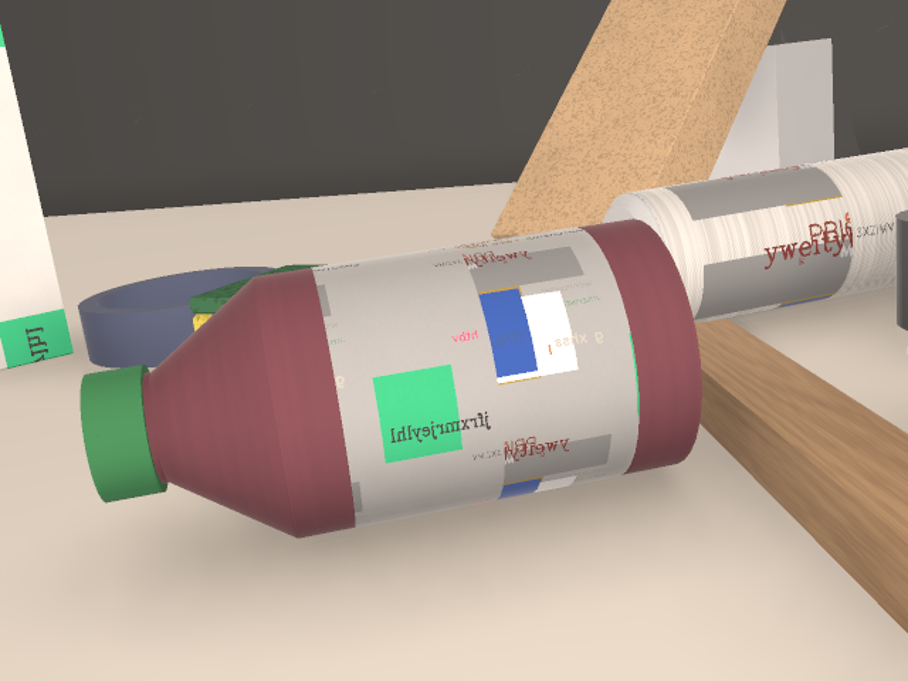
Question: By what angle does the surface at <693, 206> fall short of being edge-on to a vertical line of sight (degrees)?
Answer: 52

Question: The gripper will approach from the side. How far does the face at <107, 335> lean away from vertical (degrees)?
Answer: 0

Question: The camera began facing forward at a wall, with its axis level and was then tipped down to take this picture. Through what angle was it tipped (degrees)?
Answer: 15

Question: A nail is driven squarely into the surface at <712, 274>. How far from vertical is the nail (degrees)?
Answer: 84

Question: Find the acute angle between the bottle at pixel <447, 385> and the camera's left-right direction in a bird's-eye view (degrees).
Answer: 12

